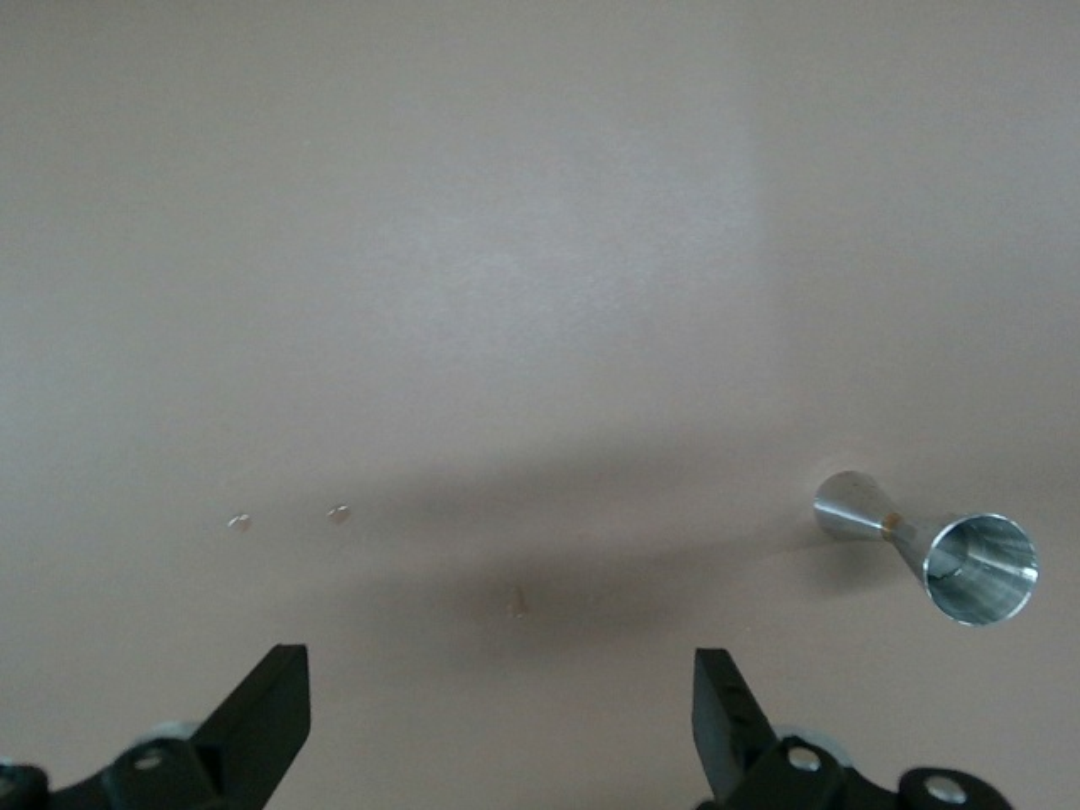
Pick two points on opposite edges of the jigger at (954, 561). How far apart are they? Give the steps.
True span ≈ 11.4 cm
Opposite edges: (815, 518), (1033, 585)
Apparent span = √((1033 − 815)² + (585 − 518)²) = 228 px
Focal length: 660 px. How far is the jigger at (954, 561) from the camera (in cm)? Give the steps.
Distance from the camera = focal length × true span ÷ apparent span = 660 × 11.4 ÷ 228 = 33.0 cm
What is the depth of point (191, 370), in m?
0.358
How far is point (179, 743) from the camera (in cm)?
10.9
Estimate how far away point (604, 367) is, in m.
0.366
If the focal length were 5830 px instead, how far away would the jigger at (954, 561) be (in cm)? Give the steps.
Distance from the camera = focal length × true span ÷ apparent span = 5830 × 11.4 ÷ 228 = 291.5 cm
